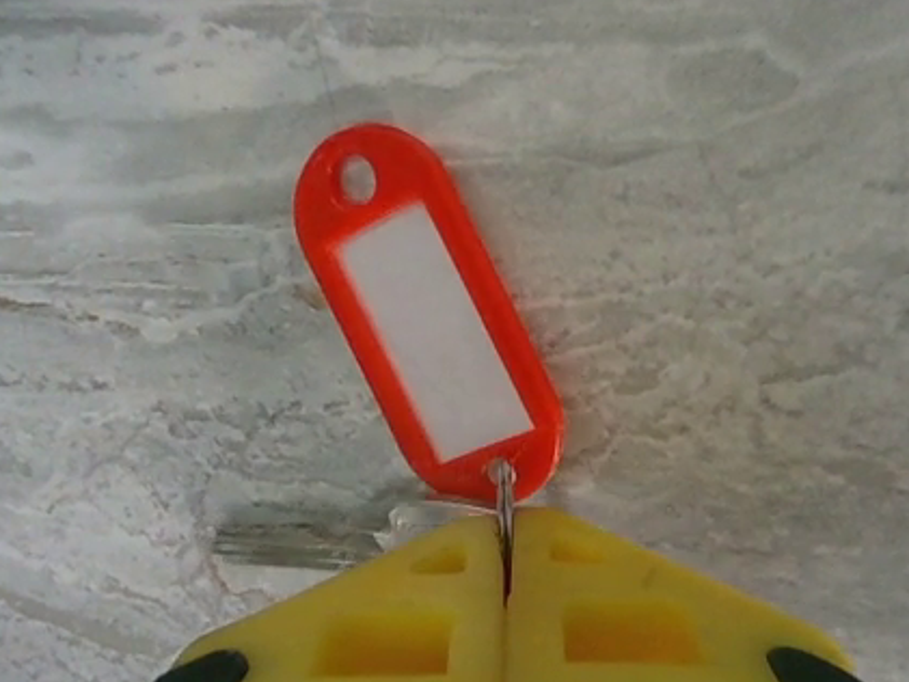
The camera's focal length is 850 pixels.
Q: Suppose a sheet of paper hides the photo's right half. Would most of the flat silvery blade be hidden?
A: No.
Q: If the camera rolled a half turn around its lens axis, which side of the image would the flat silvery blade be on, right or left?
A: Right.
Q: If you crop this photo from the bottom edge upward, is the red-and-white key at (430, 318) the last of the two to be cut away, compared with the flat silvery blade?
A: Yes.
